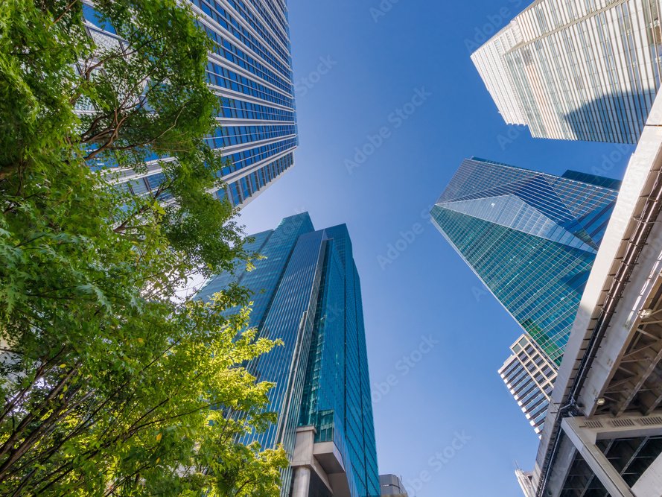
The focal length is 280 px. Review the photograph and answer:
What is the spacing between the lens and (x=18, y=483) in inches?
184

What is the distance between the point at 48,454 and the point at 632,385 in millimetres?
22862

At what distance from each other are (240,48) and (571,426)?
52.1m

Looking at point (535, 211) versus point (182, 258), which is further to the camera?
point (535, 211)

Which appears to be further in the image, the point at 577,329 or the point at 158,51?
the point at 577,329

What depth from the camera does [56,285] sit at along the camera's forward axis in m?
3.26

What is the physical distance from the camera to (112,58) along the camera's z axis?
241 inches

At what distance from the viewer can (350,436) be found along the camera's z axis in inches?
1690

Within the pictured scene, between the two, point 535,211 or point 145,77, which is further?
point 535,211

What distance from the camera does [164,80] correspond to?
724cm

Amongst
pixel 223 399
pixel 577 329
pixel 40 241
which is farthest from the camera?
pixel 577 329

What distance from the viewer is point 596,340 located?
44.7 feet

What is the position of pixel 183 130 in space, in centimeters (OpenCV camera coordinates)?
(-341, -271, 662)

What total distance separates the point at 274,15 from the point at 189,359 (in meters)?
75.8

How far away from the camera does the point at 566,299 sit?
4953 cm

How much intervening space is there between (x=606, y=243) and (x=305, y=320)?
41757 millimetres

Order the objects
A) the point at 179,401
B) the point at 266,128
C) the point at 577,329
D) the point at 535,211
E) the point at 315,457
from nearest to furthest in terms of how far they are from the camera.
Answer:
1. the point at 179,401
2. the point at 577,329
3. the point at 315,457
4. the point at 266,128
5. the point at 535,211

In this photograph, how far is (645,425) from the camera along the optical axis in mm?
15334

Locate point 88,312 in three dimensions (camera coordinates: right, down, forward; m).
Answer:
(-2.89, 0.76, 3.45)

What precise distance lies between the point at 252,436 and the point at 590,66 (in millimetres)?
77481

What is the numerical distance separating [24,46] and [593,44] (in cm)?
7356

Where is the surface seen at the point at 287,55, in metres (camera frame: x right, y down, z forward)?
(-11.33, -49.47, 73.19)

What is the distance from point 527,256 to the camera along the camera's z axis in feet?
210
